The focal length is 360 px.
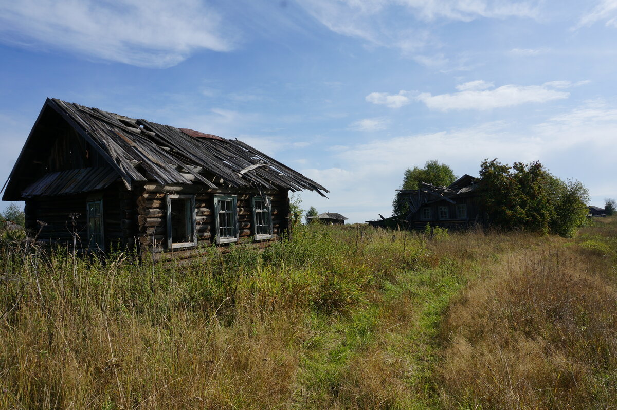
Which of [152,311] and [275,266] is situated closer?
[152,311]

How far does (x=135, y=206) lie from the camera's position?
28.4 feet

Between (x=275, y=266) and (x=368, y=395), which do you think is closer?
(x=368, y=395)

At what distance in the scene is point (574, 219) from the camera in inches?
862

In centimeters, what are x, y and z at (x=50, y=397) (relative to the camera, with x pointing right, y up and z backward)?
(-218, -163, -302)

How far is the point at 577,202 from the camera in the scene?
21.8m

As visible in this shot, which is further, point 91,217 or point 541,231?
point 541,231

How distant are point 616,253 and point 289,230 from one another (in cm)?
1052

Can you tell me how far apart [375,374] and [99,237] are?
8407mm

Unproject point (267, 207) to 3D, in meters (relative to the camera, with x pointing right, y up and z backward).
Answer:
(-1.47, -0.10, -12.66)

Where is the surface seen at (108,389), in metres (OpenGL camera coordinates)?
(-1.74, -1.61, -3.12)

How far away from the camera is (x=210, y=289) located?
560 cm

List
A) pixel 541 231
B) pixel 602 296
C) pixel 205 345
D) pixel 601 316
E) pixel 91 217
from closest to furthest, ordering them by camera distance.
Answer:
pixel 205 345 → pixel 601 316 → pixel 602 296 → pixel 91 217 → pixel 541 231

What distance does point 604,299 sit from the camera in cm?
573

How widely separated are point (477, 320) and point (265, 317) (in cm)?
332

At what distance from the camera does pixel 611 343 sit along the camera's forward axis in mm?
4215

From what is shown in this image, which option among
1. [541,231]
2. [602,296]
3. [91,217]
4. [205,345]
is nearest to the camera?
[205,345]

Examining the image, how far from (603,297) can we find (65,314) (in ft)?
24.9

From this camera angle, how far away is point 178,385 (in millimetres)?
3316

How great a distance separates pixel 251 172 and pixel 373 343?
783cm

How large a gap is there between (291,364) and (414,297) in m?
4.07

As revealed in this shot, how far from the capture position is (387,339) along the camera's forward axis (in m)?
5.43

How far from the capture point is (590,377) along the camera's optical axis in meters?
3.65
